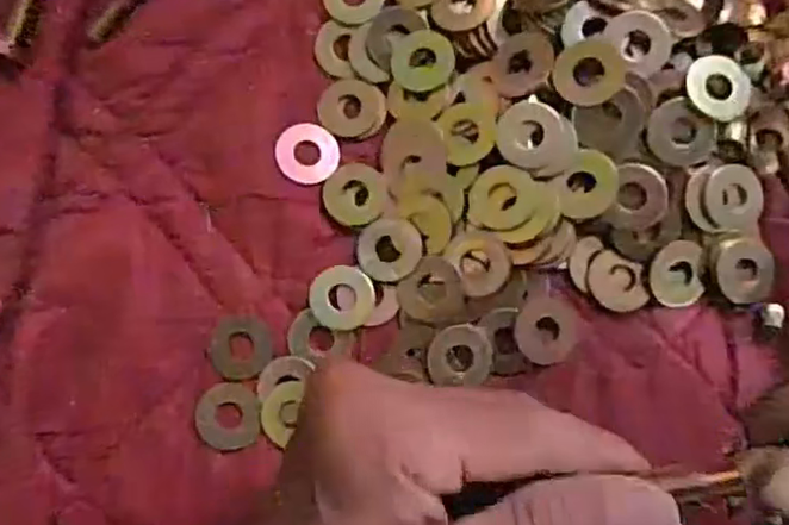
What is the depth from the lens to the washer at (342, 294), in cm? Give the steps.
Edge pixels: (307, 298), (377, 298)
Actual size across the view: about 2.6 cm
Size in pixels = 377 - 307 = 70 px
Focal length: about 760 px
Distance = focal length * actual size / size in pixels = 760 * 2.6 / 70 = 28.2 cm
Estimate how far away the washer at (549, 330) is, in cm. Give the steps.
Edge pixels: (545, 293), (545, 366)
Actual size across the view: about 2.7 cm
Size in pixels = 366 - 293 = 73 px
Distance = focal length * actual size / size in pixels = 760 * 2.7 / 73 = 28.1 cm
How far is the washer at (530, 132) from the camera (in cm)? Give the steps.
Edge pixels: (495, 137), (575, 137)
Actual size across the view: about 3.0 cm
Size in pixels = 575 - 495 = 80 px
Distance = focal length * actual size / size in pixels = 760 * 3.0 / 80 = 28.5 cm
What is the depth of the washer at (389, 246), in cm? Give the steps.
Edge pixels: (355, 250), (423, 251)
Actual size across the view: about 2.6 cm
Size in pixels = sqrt((423 - 355)^2 + (251 - 250)^2) = 68 px
Distance = focal length * actual size / size in pixels = 760 * 2.6 / 68 = 29.1 cm
